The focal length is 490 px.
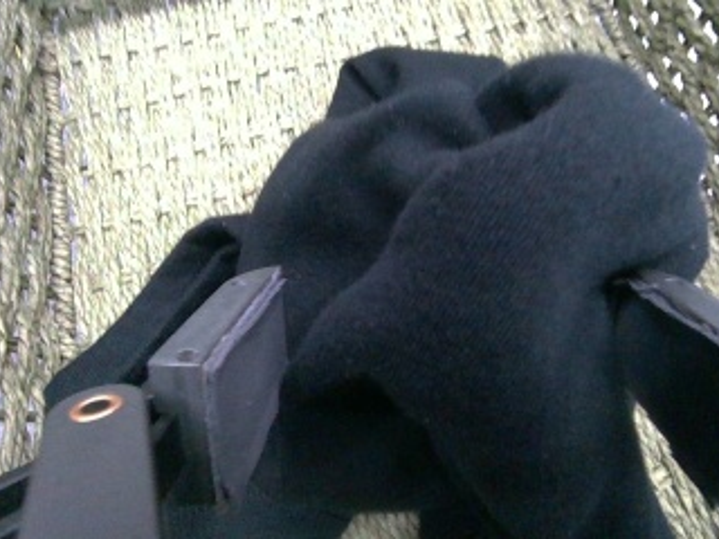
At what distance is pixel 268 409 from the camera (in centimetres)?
8.9

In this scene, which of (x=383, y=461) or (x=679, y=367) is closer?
(x=679, y=367)

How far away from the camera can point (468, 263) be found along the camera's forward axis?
0.263ft

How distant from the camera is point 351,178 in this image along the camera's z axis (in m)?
0.100

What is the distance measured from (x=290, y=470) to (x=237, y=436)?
0.033 meters

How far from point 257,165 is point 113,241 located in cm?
6.3

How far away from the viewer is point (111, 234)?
201 millimetres

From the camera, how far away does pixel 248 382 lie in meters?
0.080

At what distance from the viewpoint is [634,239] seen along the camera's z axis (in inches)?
3.23

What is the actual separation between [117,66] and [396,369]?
0.212 m

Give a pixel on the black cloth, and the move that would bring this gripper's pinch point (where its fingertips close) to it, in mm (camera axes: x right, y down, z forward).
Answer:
(484, 214), offset (2, -17, -33)

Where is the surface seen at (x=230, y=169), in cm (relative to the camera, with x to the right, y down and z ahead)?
(-5.3, -4.1, 20.6)

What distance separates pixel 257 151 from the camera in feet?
0.680

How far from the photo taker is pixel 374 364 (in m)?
0.084

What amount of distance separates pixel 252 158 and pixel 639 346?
0.167m

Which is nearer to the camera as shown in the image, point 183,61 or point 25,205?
point 25,205

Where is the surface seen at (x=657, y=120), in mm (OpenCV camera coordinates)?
(52, -26, 80)

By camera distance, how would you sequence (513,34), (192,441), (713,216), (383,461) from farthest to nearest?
(513,34) → (713,216) → (383,461) → (192,441)
